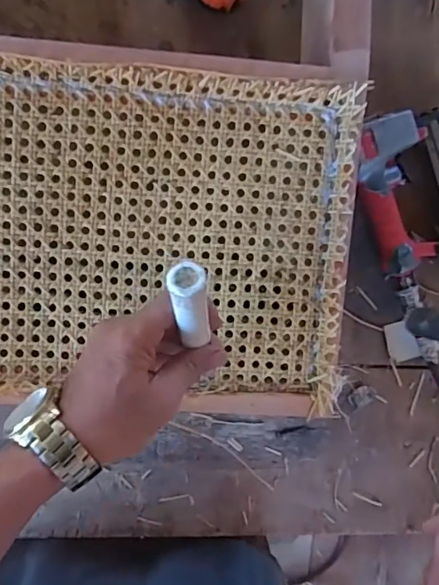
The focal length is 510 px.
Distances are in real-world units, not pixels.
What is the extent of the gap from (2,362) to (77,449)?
17.8 centimetres

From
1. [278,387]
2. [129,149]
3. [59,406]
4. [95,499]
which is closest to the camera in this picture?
[59,406]

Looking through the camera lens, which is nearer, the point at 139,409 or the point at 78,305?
the point at 139,409

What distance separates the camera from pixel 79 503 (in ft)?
1.869

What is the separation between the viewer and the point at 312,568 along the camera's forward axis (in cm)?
140.9

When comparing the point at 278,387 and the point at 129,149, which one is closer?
the point at 129,149

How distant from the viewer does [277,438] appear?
0.517m

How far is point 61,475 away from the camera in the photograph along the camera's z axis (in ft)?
0.985

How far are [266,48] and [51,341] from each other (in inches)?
14.71

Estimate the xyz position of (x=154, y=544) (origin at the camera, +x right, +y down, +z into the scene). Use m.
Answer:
(-0.077, 0.300, 0.599)

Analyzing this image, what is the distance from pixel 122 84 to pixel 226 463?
0.366 m

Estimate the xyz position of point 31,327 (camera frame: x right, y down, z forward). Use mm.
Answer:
(-167, 31, 445)

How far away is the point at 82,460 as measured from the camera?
0.305 m

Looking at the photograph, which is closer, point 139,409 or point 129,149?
point 139,409

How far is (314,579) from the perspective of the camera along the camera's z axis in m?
1.415

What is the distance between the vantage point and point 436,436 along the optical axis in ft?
2.056

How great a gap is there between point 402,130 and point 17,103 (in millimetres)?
374

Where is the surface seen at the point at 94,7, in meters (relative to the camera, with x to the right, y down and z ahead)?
(-0.130, -0.295, 0.531)

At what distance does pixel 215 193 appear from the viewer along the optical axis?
17.64 inches

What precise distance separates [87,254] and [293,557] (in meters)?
1.254

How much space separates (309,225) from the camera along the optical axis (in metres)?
0.463

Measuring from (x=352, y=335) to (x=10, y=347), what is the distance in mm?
371

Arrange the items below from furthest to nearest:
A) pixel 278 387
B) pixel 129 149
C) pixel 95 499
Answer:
pixel 95 499, pixel 278 387, pixel 129 149
